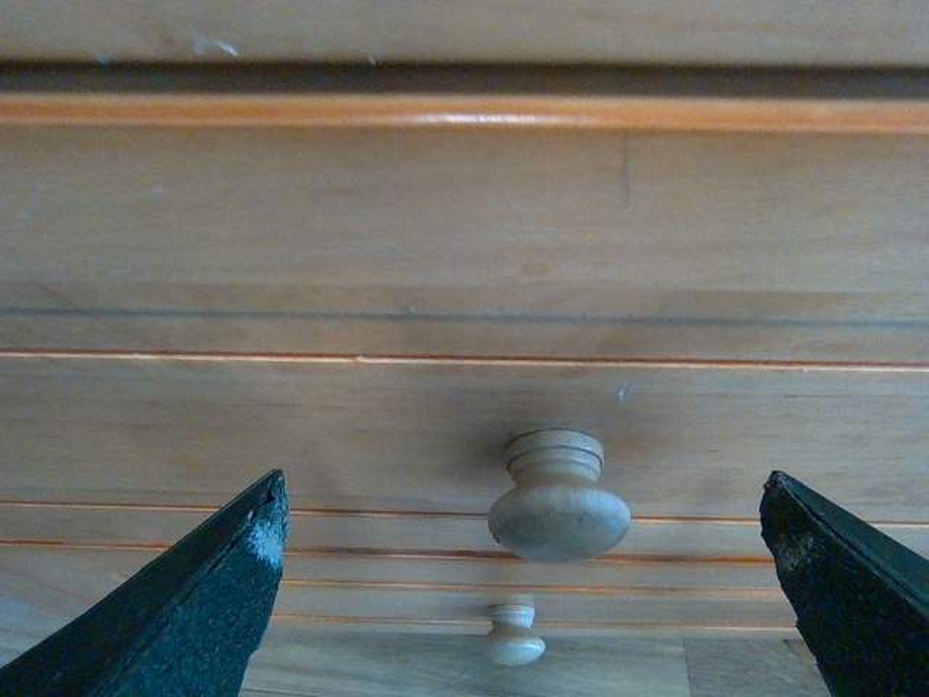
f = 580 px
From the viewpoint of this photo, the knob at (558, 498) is 9.5 cm away.
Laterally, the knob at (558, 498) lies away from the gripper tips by 0.7 cm right.
